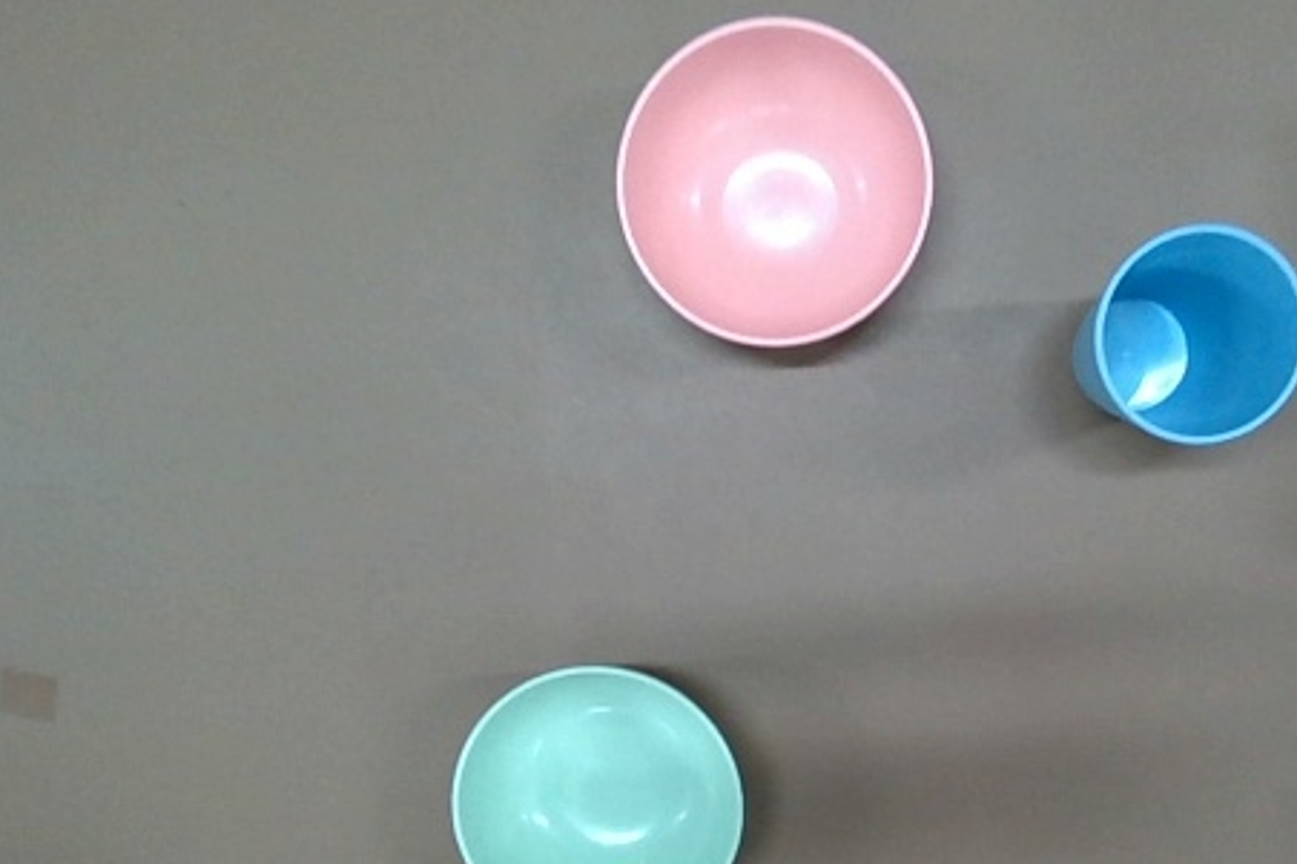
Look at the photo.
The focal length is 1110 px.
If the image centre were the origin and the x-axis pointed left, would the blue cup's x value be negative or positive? negative
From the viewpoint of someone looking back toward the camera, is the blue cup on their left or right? left
